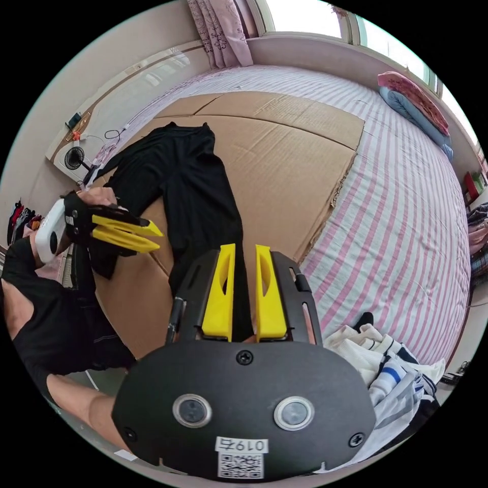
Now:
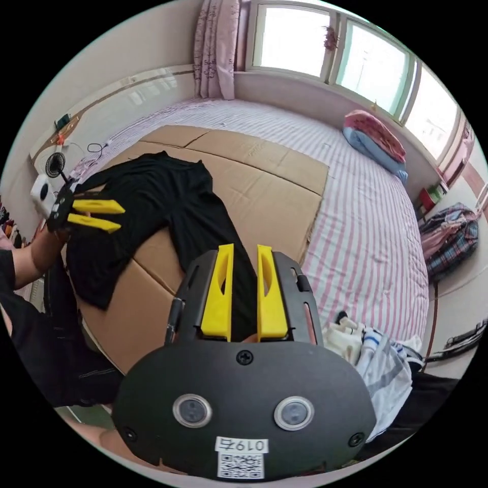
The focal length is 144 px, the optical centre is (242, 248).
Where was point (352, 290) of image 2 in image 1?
[388, 282]
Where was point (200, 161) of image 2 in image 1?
[205, 124]
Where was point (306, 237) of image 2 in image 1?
[329, 200]
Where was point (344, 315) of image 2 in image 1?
[369, 319]
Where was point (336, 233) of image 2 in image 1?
[374, 200]
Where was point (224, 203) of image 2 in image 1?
[223, 163]
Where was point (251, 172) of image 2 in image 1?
[263, 126]
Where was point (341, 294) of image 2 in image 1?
[372, 287]
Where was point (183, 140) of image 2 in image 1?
[194, 107]
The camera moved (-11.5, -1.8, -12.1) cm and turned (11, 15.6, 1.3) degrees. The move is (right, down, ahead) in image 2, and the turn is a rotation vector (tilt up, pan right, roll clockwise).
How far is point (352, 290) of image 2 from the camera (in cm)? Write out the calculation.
In image 1: (388, 282)
Lens distortion: too large to triangulate
Depth by eye ≈ 46.8 cm
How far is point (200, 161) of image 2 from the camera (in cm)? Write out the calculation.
In image 1: (205, 124)
Lens distortion: too large to triangulate
Depth by eye ≈ 70.5 cm
